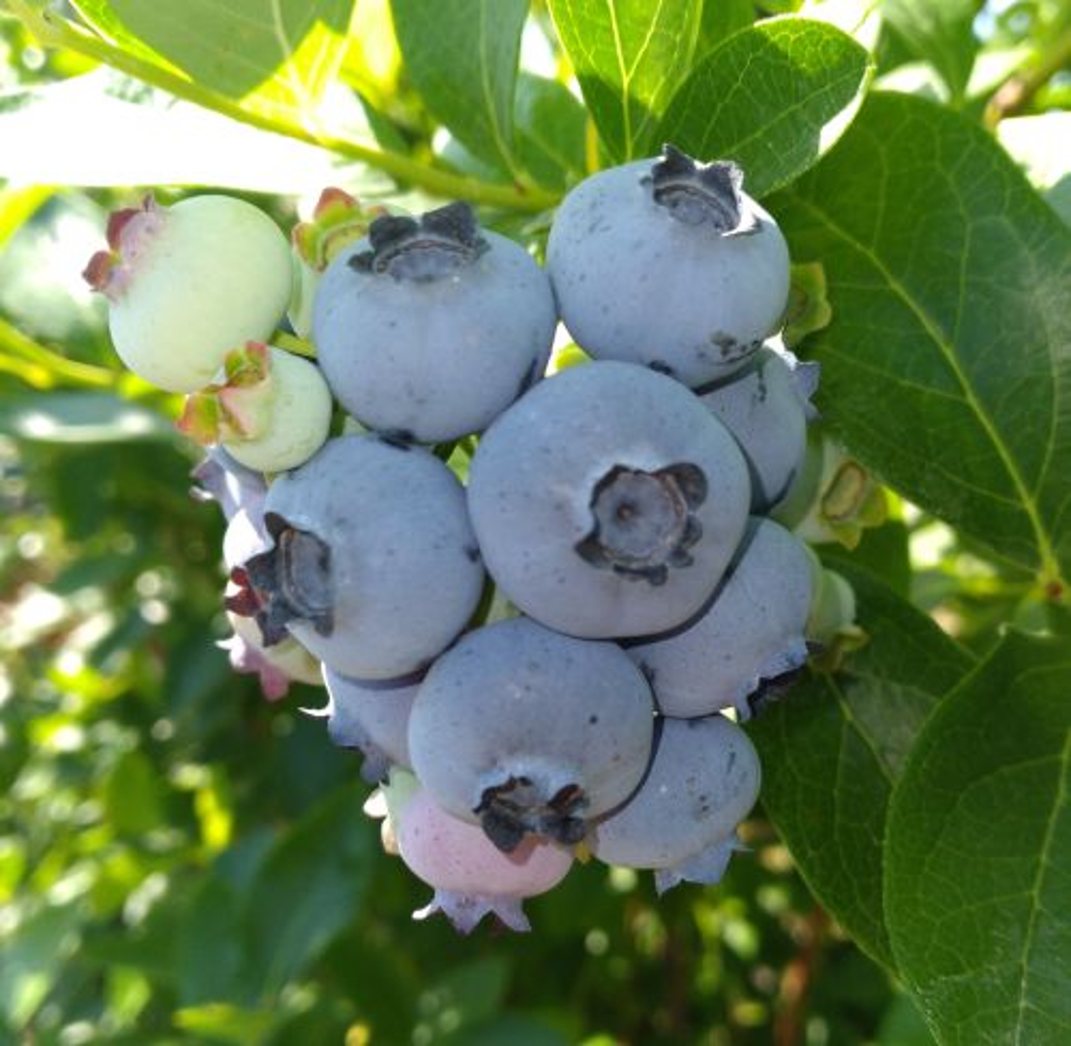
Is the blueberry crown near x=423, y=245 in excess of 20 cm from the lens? No
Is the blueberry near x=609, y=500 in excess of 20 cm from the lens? No
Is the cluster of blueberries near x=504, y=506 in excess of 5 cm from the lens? Yes
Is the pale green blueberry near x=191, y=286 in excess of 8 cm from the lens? Yes
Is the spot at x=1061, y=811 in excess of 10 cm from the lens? Yes
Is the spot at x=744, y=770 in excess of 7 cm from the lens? Yes
